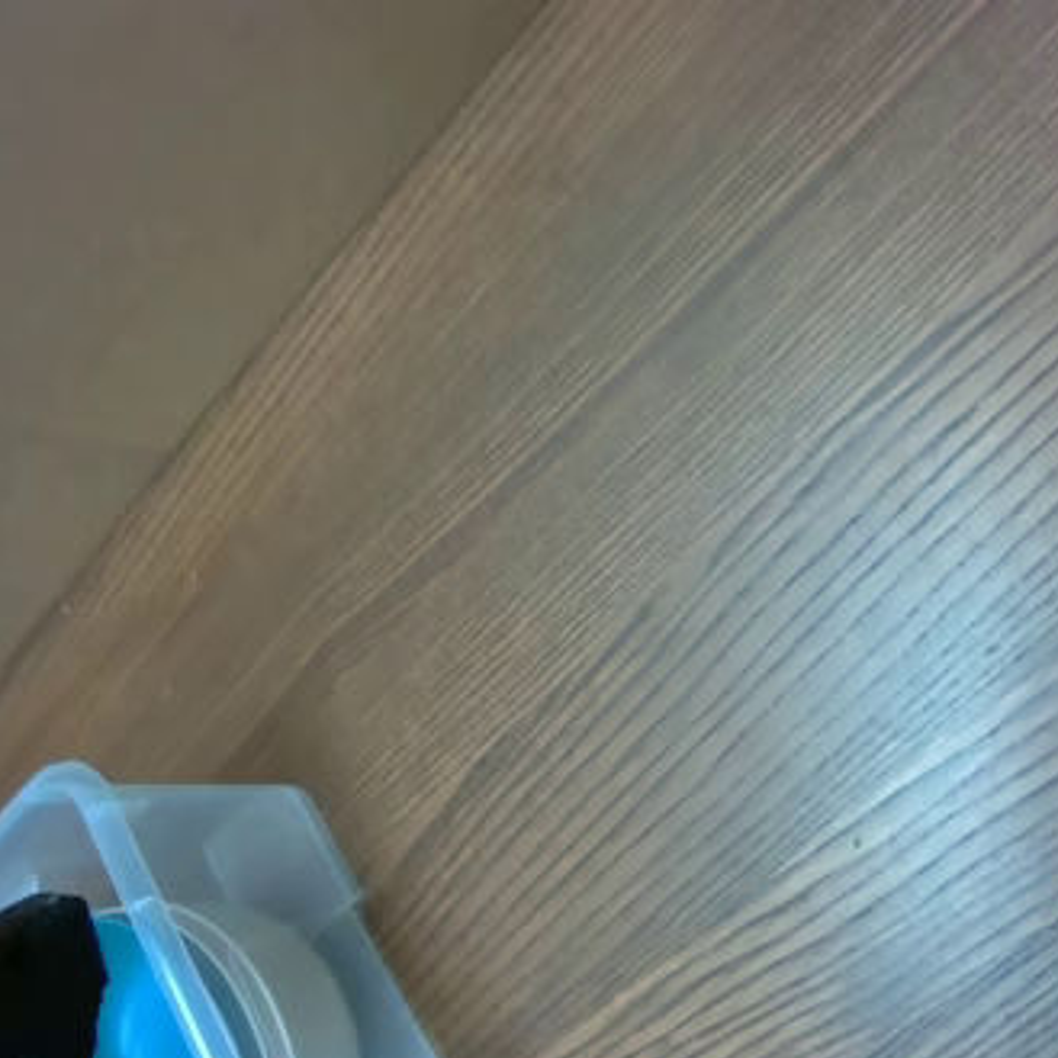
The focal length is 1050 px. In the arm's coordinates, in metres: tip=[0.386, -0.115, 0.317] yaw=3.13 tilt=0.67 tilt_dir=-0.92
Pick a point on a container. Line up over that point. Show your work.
Container: at (207, 866)
Where the gripper would land: (965, 734)
Offset right in the picture ≈ -0.333 m
Offset up in the picture ≈ -0.071 m
Picture right, in the arm's axes = (cos(yaw), sin(yaw)) = (cos(3.13), sin(3.13)) = (-1.000, 0.012)
Picture up, in the arm's axes = (-sin(yaw), cos(yaw)) = (-0.012, -1.000)
Move = offset right × picture right + offset up × picture up = -0.333 × (-1.000, 0.012) + (-0.071) × (-0.012, -1.000) = (0.334, 0.067) m
New position = tip + move = (0.386, -0.115) + (0.334, 0.067) = (0.720, -0.048) m
Distance to move = √(0.334² + 0.067²) = 0.341 m
Lined up before moving (within 0.02 m)? 0.341 ≥ 0.02, so no
